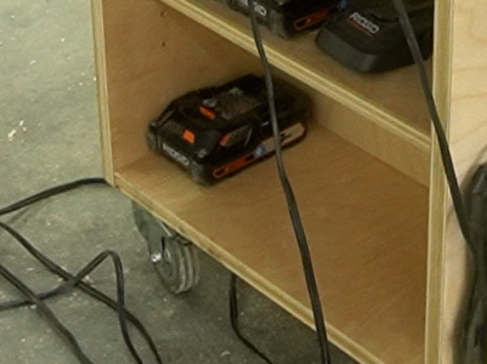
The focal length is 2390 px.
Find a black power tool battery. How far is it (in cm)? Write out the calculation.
Location: (227, 126)
Endpoints: (147, 144), (307, 106)
Span in the image = √((307 − 147)² + (144 − 106)²) = 164 px
Real span ≈ 13.3 cm
Distance = focal length × real span / span in the image = 2390 × 13.3 / 164 = 193.8 cm
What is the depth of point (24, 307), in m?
1.89
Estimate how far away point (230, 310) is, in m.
1.90
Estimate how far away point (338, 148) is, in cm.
200.7
